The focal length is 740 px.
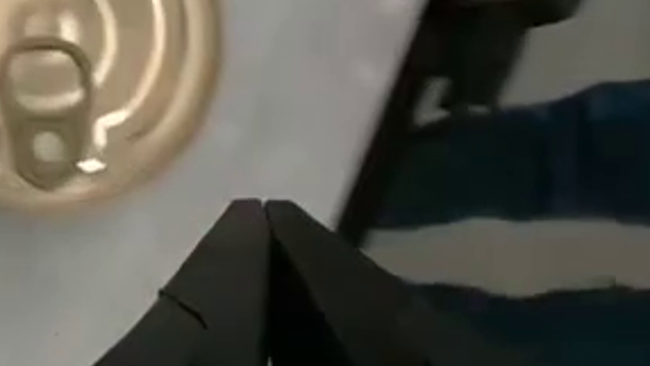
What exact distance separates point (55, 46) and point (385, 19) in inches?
5.68

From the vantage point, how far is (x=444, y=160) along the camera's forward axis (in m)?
0.283

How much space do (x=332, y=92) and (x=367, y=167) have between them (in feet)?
0.095

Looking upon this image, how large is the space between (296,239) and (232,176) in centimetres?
14.5

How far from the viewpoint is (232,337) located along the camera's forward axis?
0.065 m

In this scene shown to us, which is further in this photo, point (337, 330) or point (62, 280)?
point (62, 280)

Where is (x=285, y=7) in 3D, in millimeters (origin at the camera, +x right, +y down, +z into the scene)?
(-14, -58, 244)

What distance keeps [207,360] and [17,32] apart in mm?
116

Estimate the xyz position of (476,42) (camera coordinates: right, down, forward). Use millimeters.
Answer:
(51, -50, 268)

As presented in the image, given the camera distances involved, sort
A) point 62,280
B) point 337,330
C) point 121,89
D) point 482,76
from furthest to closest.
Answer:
point 482,76, point 62,280, point 121,89, point 337,330

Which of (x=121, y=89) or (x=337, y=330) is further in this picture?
(x=121, y=89)

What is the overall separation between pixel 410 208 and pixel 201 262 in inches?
7.88

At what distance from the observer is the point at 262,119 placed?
239mm

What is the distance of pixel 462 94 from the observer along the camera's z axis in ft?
0.879

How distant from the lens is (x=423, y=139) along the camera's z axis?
0.279 m

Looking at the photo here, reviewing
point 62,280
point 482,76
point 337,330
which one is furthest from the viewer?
point 482,76

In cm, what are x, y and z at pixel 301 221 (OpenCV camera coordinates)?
(-0.3, 0.5, 9.6)

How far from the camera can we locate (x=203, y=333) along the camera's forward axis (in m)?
0.066

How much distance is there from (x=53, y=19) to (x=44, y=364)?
97 millimetres

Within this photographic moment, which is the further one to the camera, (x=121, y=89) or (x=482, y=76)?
(x=482, y=76)

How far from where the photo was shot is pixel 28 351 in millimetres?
193

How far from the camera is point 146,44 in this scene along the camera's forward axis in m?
0.167

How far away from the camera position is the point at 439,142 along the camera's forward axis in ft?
0.915
